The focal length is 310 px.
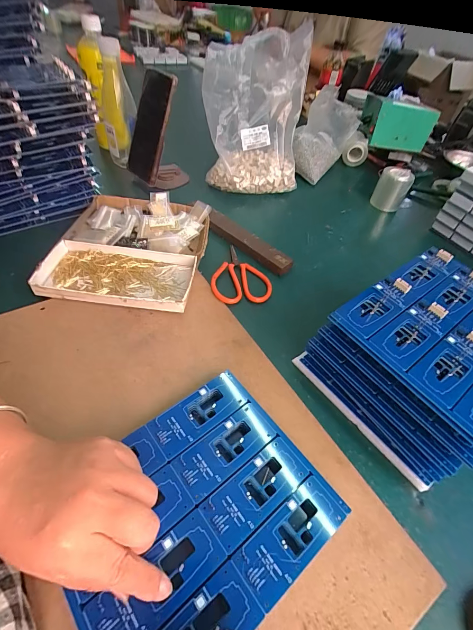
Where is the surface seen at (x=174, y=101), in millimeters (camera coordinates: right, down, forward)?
(-102, -351, 511)

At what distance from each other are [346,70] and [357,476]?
1.02 meters

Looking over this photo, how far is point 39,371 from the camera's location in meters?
0.33

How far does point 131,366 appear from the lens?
33.9 centimetres

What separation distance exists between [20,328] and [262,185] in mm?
458

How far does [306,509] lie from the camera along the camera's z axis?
0.25m

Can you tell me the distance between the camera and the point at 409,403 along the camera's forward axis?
0.27 meters

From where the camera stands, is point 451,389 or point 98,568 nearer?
point 98,568

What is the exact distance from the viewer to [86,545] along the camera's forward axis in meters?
0.18

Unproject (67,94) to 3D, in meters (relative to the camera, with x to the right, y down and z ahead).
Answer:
(-0.238, -0.312, 0.440)

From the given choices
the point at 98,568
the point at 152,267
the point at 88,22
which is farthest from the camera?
the point at 88,22

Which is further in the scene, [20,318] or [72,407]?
[20,318]

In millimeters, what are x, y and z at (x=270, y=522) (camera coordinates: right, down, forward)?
(27, 161, 242)

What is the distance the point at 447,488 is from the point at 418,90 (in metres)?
2.67

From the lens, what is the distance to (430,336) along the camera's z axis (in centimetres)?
29.1

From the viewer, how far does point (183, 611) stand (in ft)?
0.68

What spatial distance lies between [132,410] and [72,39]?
1.57 meters

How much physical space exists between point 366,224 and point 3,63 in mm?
680

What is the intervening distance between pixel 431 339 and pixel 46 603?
1.199 feet

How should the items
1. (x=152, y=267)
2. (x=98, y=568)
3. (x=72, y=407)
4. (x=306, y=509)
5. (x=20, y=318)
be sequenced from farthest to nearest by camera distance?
1. (x=152, y=267)
2. (x=20, y=318)
3. (x=72, y=407)
4. (x=306, y=509)
5. (x=98, y=568)

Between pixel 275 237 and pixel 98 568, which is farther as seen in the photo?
pixel 275 237

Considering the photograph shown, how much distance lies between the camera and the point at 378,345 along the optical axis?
0.28 metres

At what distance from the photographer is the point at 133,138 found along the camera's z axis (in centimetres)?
67.3
